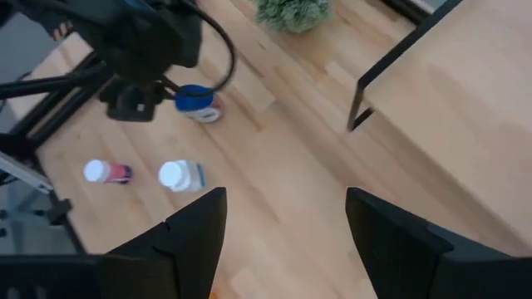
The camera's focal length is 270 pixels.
the white bottle cap seen at (172, 175) distance along gripper axis (centimetres): 27.9
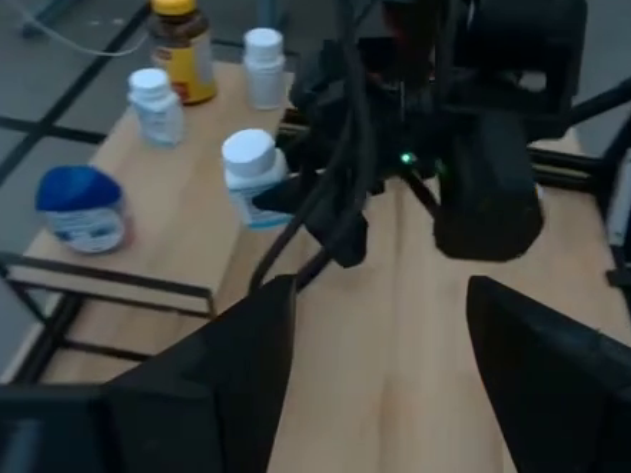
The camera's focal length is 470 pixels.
the blue bottle distance along gripper axis (centimetres): 28.3
